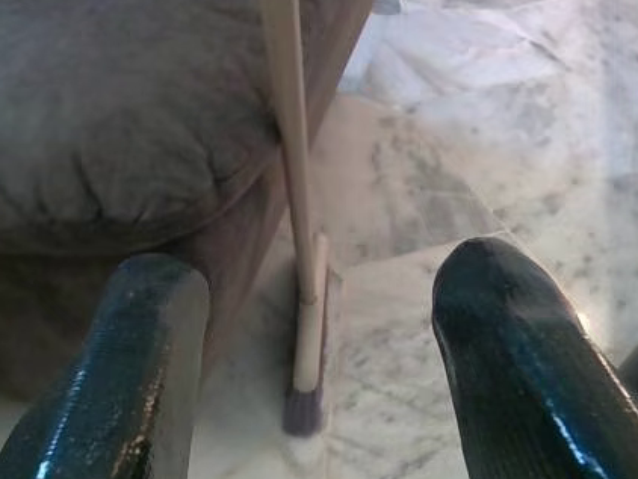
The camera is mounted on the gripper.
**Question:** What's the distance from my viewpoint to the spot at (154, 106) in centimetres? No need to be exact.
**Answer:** 32

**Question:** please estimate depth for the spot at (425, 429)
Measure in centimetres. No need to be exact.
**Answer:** 83

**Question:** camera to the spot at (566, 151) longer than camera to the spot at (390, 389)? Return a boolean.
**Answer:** true

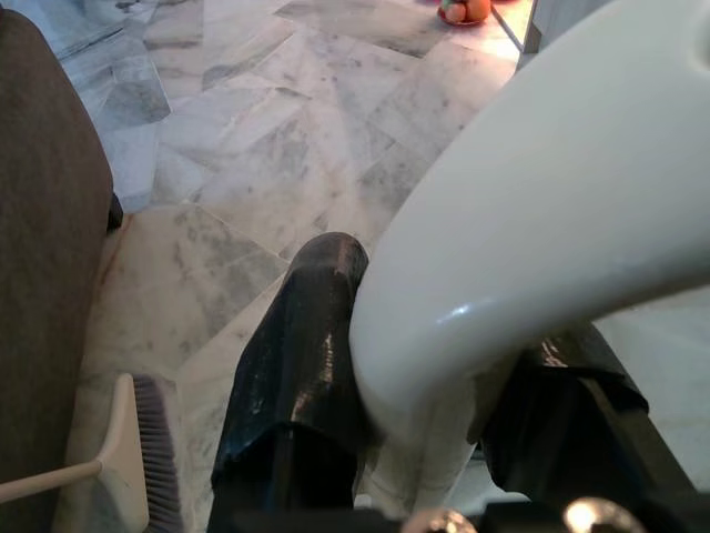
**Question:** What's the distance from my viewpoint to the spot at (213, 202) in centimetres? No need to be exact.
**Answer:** 108

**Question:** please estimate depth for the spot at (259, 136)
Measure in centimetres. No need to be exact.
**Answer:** 120

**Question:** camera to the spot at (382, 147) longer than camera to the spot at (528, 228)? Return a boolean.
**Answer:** true

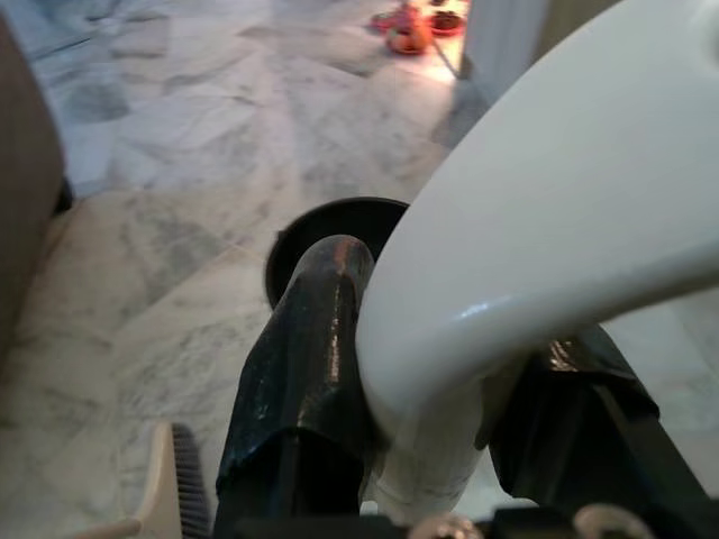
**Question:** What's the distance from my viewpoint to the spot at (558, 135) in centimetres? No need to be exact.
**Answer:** 6

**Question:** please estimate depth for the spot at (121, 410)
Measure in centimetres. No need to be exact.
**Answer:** 82

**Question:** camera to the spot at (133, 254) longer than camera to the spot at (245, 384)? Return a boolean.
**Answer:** true

